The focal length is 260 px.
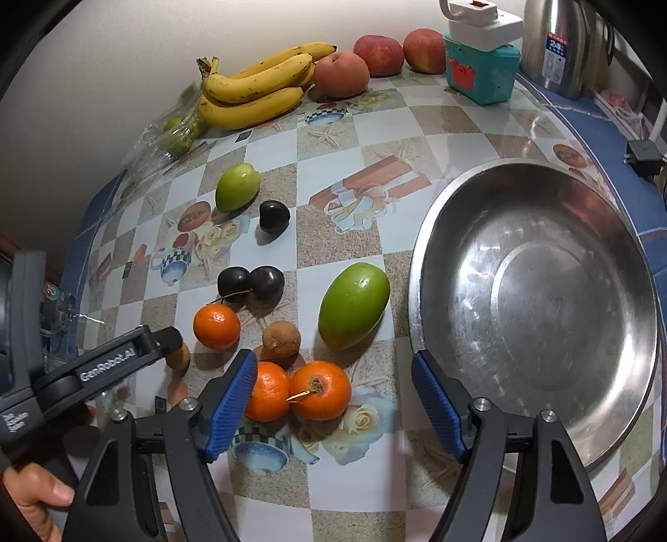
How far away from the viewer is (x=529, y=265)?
0.150 m

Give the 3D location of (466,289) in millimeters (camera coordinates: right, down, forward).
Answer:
(92, 2, 159)

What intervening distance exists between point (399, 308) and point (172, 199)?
321mm

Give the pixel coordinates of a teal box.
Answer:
(481,75)

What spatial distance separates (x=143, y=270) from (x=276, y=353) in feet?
0.765

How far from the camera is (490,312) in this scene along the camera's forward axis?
14.9 centimetres

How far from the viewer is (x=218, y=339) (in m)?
0.167

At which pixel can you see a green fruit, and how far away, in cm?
(237,187), 21.3 cm

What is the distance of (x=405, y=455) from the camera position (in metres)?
0.133

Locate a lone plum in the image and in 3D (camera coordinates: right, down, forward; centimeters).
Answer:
[273,216], at (-4.8, -5.7, 19.9)

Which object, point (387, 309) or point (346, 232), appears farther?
point (346, 232)

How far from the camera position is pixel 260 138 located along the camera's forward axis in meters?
0.273

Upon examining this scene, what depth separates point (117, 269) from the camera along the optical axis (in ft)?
0.925

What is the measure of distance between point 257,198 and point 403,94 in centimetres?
22.6

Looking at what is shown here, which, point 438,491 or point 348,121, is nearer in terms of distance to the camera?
point 438,491

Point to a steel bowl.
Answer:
[542,292]

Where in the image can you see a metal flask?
(559, 45)

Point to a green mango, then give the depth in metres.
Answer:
(354, 306), 0.143 metres

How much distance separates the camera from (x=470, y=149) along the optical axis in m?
0.193

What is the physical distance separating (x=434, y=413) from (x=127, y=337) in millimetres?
152

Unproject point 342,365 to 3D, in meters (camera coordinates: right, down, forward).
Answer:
(0.007, 0.053, 0.165)

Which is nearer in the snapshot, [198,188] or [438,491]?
[438,491]

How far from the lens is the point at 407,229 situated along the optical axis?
0.185 meters
